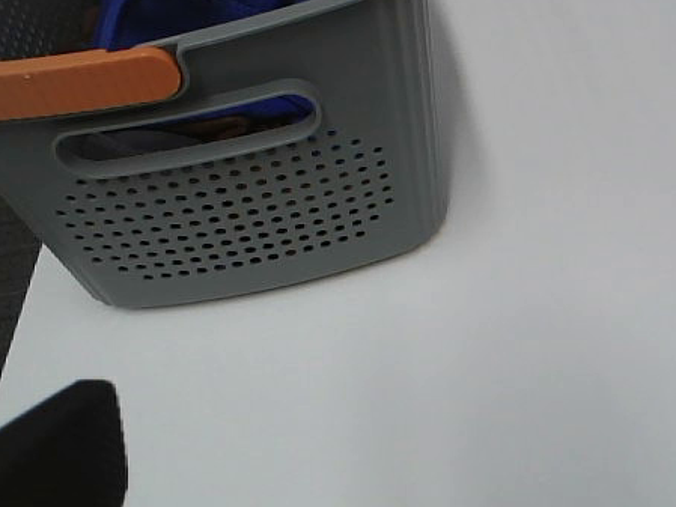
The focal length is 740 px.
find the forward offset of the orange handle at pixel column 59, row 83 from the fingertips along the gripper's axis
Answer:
about 21cm
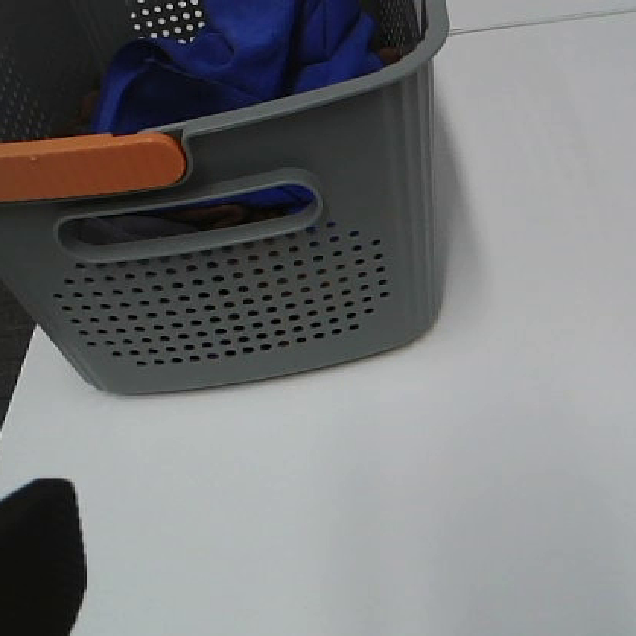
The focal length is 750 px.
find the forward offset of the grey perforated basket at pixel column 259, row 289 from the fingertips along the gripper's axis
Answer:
about 27cm
